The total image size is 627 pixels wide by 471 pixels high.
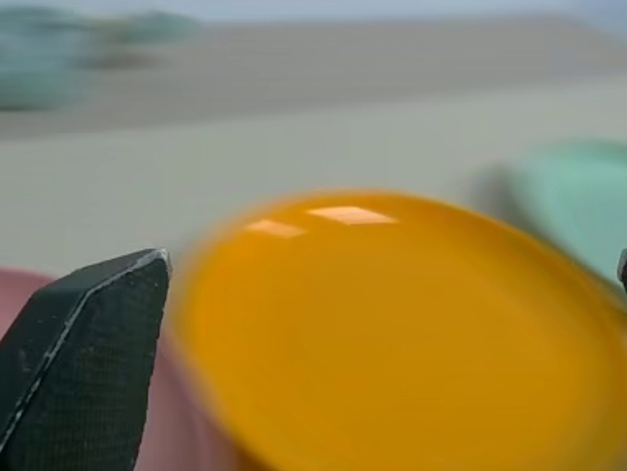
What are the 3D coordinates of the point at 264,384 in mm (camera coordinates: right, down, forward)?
(-19, 58, 256)

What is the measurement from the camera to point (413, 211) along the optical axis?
353 mm

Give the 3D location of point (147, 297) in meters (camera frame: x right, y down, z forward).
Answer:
(-0.023, 0.009, 0.092)

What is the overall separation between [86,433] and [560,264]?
288mm

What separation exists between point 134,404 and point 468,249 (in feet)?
0.90

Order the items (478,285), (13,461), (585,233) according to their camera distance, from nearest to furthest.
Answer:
(13,461) < (478,285) < (585,233)

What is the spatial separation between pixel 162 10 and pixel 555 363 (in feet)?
1.54

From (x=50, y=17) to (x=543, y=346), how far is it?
0.42 metres

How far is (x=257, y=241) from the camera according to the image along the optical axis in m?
0.32

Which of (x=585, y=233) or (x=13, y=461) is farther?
(x=585, y=233)

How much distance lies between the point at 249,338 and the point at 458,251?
127 mm

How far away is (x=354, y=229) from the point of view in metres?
0.35

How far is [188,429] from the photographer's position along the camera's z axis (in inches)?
8.65

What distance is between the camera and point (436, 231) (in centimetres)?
34.8

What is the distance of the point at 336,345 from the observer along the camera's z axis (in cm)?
28.2

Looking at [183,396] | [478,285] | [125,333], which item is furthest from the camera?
[478,285]

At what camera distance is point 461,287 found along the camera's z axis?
0.32 meters

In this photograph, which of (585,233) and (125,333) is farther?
(585,233)

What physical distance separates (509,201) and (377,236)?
10.8 cm

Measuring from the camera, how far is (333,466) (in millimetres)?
228

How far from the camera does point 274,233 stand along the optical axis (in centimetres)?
32.9

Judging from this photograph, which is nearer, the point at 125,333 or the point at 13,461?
the point at 13,461

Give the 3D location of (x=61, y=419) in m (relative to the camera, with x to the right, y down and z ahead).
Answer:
(-0.026, 0.019, 0.068)
